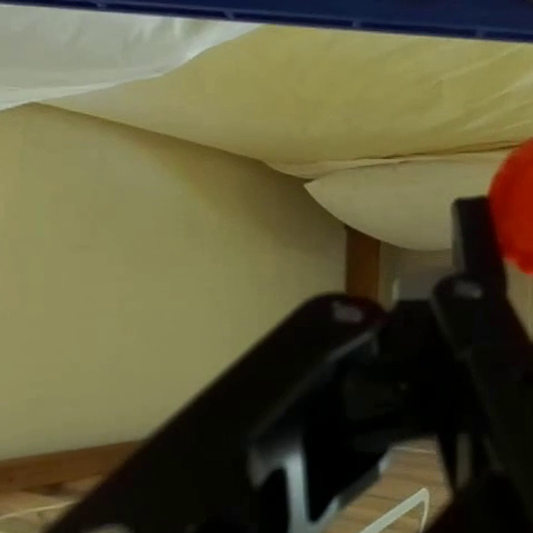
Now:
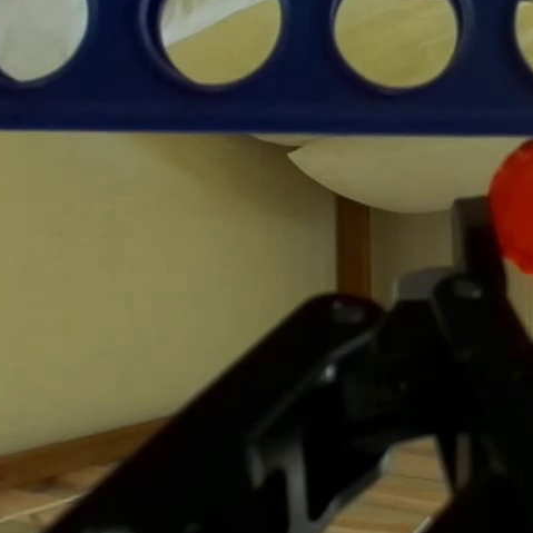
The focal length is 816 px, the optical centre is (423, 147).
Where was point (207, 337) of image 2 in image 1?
[216, 361]
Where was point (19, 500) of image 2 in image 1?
[26, 500]
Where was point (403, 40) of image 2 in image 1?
[422, 71]
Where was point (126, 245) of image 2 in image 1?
[145, 263]
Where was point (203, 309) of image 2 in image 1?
[213, 333]
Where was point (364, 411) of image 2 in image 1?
on the gripper
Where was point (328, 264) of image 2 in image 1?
hidden
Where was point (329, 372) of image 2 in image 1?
on the gripper
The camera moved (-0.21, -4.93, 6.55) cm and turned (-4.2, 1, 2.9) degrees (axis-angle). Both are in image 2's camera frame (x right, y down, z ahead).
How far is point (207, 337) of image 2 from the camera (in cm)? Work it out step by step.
Match in image 1: (216, 361)
Lens distortion: small
Without the rotation = (216, 361) rotated by (4.2, -1, -2.9) degrees = (214, 309)
Parallax in y = 309 - 337 = -28 px
Pixels from centre = 309 - 147 = 162 px
Depth = (focal length × move down - pixels from centre × move ahead) / parallax = (816 × (-4.93) - 162 × 6.55) / (-28) = (-4022.88 - 1061.1) / (-28) = -5083.98 / (-28) = 181.6 cm
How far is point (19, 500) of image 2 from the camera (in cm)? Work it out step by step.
Match in image 1: (26, 500)
Lens distortion: small
Without the rotation = (26, 500) rotated by (4.2, -1, -2.9) degrees = (37, 453)
Parallax in y = 453 - 500 = -47 px
Pixels from centre = 453 - 147 = 306 px
Depth = (focal length × move down - pixels from centre × move ahead) / parallax = (816 × (-4.93) - 306 × 6.55) / (-47) = (-4022.88 - 2004.3) / (-47) = -6027.18 / (-47) = 128.2 cm
